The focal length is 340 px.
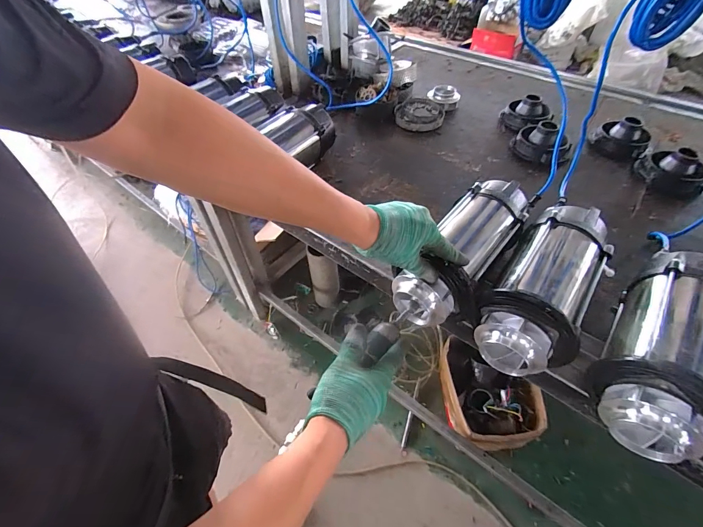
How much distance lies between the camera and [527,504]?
1.08 meters

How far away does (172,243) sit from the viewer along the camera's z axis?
184.3 centimetres

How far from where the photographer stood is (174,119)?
29.5 centimetres

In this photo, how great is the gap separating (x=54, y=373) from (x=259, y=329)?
1293 mm

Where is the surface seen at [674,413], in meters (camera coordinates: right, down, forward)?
(0.353, 0.165, 0.372)

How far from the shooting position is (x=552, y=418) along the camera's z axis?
1.22 m

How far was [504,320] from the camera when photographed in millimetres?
454

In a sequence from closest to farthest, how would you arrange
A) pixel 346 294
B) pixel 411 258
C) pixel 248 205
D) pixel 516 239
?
pixel 248 205 < pixel 411 258 < pixel 516 239 < pixel 346 294

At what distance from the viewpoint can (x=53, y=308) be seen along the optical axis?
0.21m

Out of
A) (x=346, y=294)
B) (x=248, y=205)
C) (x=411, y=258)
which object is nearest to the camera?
(x=248, y=205)

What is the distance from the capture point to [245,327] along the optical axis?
1485mm

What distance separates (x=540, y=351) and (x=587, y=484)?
3.423ft

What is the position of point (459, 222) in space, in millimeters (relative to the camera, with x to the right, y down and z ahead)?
(180, -68, 564)

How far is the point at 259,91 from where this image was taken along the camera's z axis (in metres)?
0.85

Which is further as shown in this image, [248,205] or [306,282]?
[306,282]

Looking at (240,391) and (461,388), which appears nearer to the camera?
(240,391)

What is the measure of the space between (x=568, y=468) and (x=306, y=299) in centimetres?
114.5

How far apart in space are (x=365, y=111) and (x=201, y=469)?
3.150 ft

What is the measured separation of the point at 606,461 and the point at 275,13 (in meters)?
1.71

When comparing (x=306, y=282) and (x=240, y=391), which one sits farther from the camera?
(x=306, y=282)

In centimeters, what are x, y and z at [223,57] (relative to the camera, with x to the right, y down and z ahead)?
(-50.7, -81.9, 134.6)

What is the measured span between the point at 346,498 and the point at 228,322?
0.83 m

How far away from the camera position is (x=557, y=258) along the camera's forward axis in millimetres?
515
